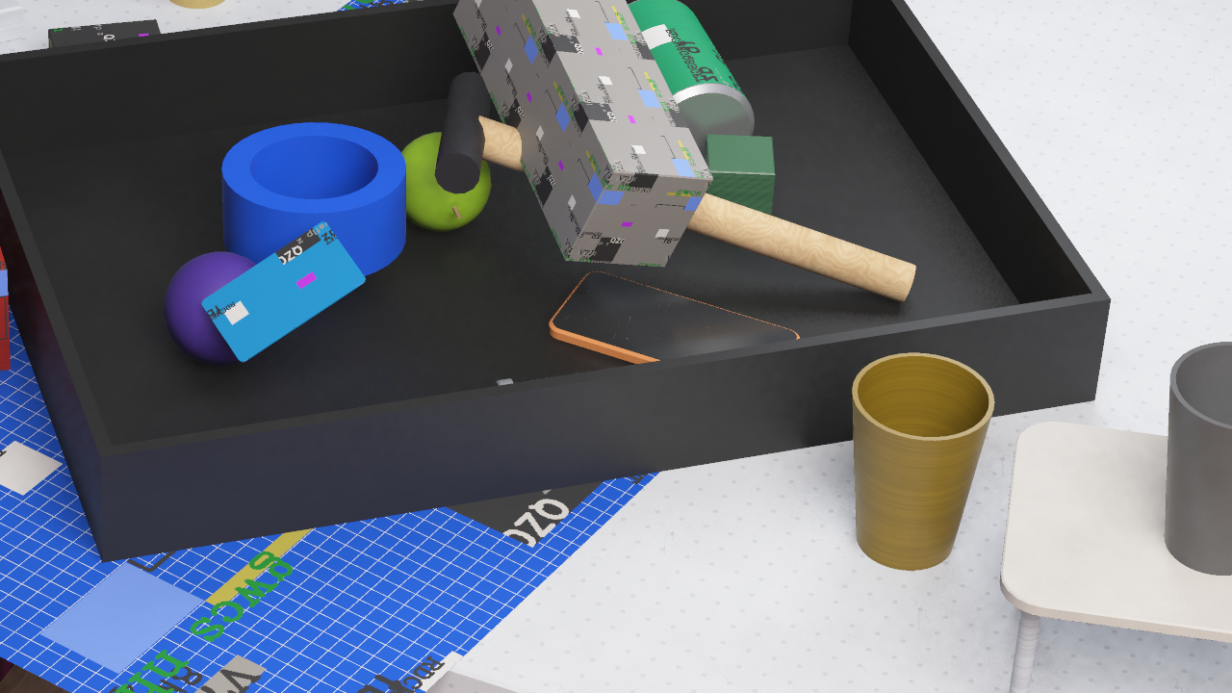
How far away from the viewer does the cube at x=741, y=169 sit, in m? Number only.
2.64
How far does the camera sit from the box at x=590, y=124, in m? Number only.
2.49
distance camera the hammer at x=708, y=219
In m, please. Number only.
2.58
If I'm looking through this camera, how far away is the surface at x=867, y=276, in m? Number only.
2.59
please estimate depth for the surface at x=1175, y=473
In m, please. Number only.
2.22
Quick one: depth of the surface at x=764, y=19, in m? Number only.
2.80
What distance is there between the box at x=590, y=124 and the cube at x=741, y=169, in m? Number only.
0.18
